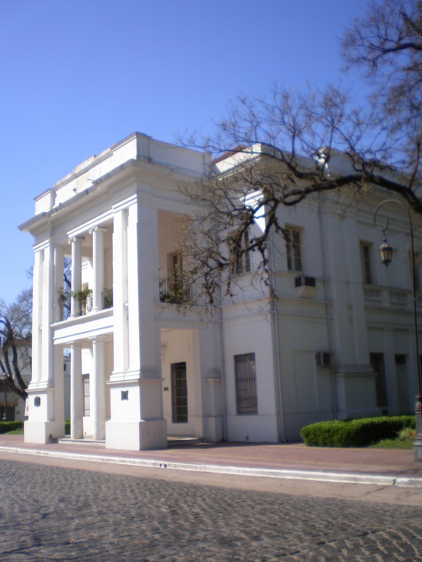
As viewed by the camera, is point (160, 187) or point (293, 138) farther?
point (160, 187)

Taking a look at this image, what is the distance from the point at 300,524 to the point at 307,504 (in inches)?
64.4

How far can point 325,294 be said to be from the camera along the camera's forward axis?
2162cm

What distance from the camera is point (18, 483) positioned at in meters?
12.6

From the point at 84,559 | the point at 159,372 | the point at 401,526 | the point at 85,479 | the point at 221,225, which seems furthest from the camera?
the point at 159,372

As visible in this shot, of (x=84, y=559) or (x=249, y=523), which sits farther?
(x=249, y=523)

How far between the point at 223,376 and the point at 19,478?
9.06 m

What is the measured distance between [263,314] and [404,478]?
9.87 metres

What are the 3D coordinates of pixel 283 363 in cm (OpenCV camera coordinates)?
(236, 266, 1973)

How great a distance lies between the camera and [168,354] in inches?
939

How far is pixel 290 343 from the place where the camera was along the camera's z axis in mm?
20125

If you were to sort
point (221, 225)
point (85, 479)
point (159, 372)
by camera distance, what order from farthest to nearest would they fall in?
point (159, 372) > point (221, 225) > point (85, 479)

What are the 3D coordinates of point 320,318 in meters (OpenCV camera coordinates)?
(3.83, 1.32, 21.31)

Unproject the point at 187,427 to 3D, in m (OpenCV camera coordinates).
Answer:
(-0.89, 5.45, 22.72)

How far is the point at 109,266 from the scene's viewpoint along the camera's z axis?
2688 cm

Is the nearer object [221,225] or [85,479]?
[85,479]

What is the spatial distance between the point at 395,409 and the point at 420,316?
4.19 m

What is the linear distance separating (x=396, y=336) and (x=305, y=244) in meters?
5.92

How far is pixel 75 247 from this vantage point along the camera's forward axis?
23.9 m

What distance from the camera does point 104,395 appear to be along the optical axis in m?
21.7

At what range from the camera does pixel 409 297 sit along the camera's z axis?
81.5ft

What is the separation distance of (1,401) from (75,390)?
1162 inches

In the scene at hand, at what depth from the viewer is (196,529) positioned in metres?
7.35
